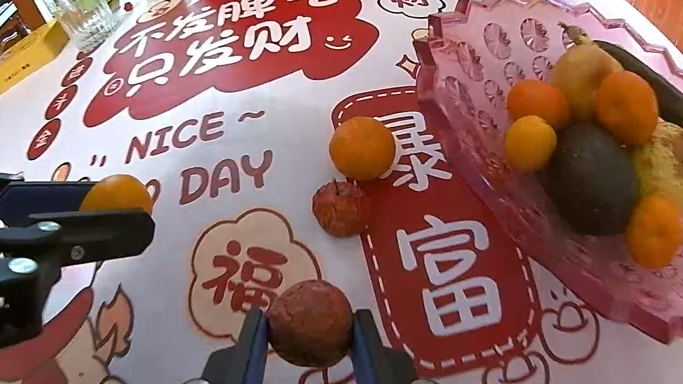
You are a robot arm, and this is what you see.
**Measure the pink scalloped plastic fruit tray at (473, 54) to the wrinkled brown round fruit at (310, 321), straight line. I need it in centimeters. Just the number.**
20.8

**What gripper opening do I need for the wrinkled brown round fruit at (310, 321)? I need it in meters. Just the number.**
0.027

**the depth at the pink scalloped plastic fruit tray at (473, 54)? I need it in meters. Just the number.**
0.207

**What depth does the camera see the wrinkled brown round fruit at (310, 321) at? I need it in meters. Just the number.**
0.108

